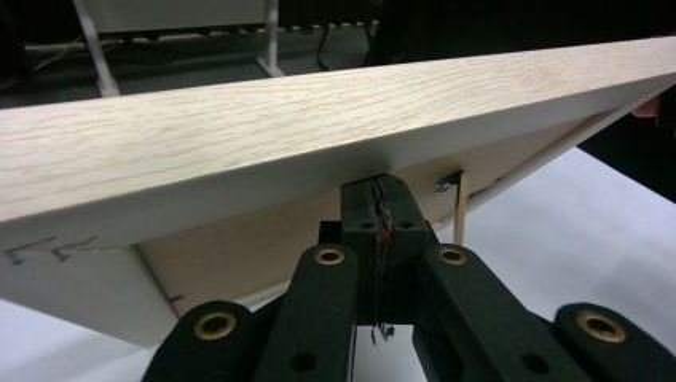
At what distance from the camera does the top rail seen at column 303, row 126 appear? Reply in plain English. 76 millimeters from the camera.
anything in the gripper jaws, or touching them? Nothing clearly held; the jaws look closed, with their tips right up by the inside of the light wood frame, contact not certain.
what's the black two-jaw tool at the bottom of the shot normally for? gripping and holding objects
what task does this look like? handling or positioning a wooden frame
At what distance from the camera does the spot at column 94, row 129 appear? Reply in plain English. Maybe 63 millimeters.
